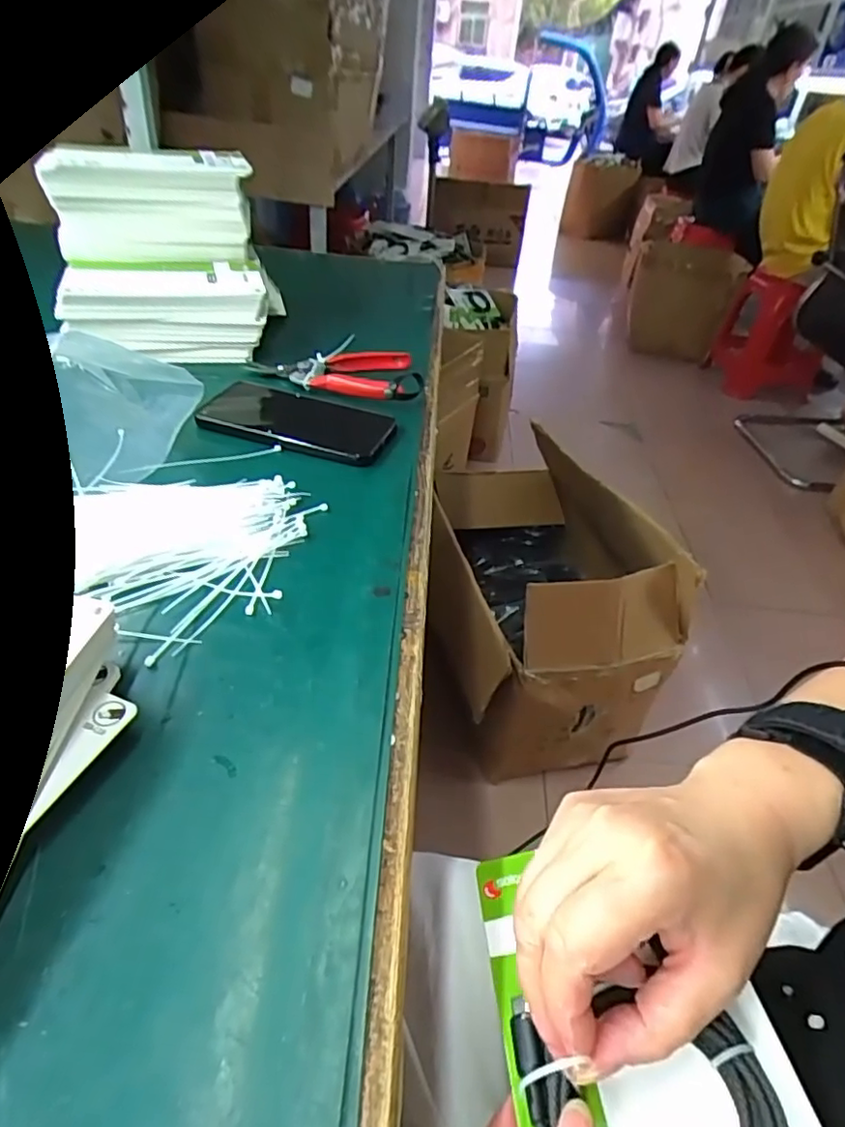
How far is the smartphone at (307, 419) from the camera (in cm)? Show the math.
Edge pixels: (208, 401), (386, 445)
Physical size across the line of sight: about 15.6 cm
Apparent size = sqrt((386 - 208)^2 + (445 - 401)^2) = 183 px
Focal length: about 610 px
Depth = focal length * physical size / apparent size = 610 * 15.6 / 183 = 52.0 cm
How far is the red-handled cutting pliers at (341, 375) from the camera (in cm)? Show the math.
Edge pixels: (280, 375), (418, 375)
Physical size across the line of sight: about 13.5 cm
Apparent size = 418 - 280 = 138 px
Depth = focal length * physical size / apparent size = 610 * 13.5 / 138 = 59.7 cm
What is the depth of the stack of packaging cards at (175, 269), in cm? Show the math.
Edge pixels: (54, 306), (285, 307)
Physical size across the line of sight: about 22.6 cm
Apparent size = sqrt((285 - 54)^2 + (307 - 306)^2) = 231 px
Depth = focal length * physical size / apparent size = 610 * 22.6 / 231 = 59.7 cm
